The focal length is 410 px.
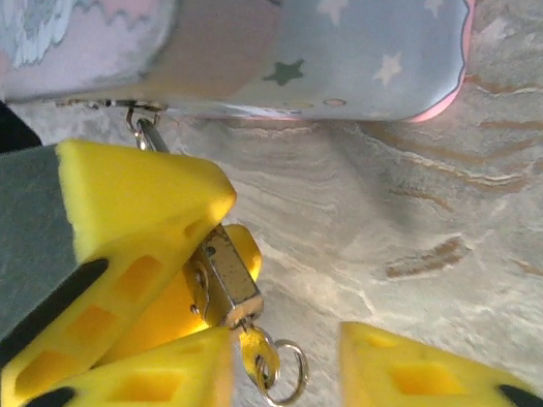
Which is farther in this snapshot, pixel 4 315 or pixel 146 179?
pixel 146 179

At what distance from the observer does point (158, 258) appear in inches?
3.48

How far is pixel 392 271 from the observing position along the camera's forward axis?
0.359 ft

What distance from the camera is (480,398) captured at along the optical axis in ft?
0.20

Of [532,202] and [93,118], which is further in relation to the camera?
[93,118]

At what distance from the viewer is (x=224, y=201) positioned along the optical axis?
0.323 ft

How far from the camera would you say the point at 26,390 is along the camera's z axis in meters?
0.08

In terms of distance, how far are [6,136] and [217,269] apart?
0.11 metres

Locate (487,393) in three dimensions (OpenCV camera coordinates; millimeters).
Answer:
(33, 29, 61)

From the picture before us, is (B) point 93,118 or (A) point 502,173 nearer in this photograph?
(A) point 502,173

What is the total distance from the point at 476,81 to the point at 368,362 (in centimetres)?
6.6

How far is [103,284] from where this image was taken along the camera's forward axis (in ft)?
0.26

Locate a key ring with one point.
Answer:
(289, 373)

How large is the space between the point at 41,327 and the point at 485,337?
3.62 inches

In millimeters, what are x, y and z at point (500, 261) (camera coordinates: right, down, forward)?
(50, 13, 88)

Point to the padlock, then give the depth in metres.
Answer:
(223, 276), 0.095 metres

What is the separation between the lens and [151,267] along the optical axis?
0.295 ft

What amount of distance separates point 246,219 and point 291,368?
5.7 cm

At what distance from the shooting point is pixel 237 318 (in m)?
0.10
